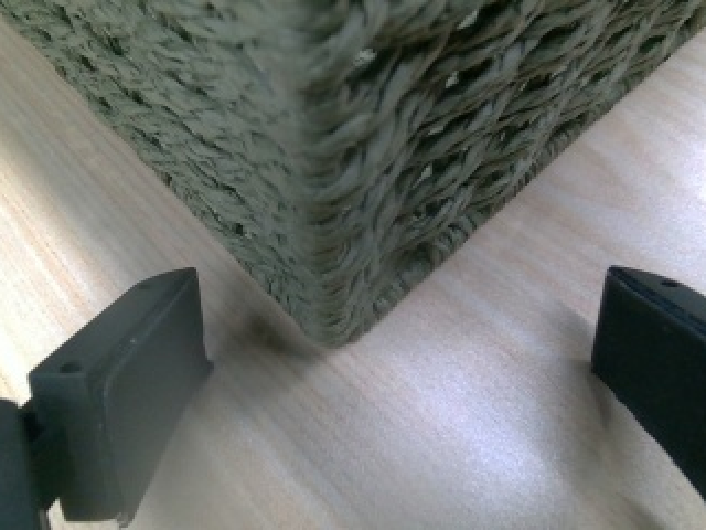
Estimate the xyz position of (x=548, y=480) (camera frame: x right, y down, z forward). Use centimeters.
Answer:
(5.0, 5.5, 12.1)

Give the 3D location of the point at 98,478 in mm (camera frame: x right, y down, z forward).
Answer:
(-36, 30, 68)

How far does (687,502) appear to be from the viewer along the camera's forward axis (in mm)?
117

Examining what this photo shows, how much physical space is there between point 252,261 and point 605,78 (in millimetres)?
116

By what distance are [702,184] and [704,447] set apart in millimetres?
115

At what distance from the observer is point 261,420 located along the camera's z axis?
0.431 feet

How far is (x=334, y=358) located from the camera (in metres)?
0.14

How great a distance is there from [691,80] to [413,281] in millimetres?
135

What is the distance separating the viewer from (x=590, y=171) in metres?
0.16

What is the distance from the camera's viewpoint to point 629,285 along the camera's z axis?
0.09 m

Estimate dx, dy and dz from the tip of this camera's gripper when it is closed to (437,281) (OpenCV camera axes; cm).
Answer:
(1.6, -0.1, 3.4)

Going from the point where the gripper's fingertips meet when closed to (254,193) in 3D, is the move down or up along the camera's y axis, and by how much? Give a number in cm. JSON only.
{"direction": "up", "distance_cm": 2.1}

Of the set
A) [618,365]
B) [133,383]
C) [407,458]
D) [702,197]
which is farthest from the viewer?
[702,197]

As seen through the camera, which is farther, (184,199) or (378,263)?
(184,199)

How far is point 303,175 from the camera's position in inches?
2.90

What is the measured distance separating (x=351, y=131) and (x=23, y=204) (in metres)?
0.15

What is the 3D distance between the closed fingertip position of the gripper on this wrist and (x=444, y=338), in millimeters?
34

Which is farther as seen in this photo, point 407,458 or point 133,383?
point 407,458

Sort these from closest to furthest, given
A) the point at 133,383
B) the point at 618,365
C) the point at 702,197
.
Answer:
the point at 133,383 → the point at 618,365 → the point at 702,197

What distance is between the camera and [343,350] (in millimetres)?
139

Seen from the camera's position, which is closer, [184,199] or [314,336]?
[314,336]

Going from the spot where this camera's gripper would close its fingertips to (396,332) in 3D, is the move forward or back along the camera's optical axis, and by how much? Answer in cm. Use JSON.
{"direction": "forward", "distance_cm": 2.8}

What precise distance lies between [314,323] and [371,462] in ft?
0.13

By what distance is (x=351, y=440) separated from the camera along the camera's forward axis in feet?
0.42

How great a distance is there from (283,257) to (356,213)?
0.03 metres

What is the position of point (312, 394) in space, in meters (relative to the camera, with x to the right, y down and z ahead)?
(-0.011, 0.036, 0.134)

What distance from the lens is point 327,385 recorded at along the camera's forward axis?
135 mm
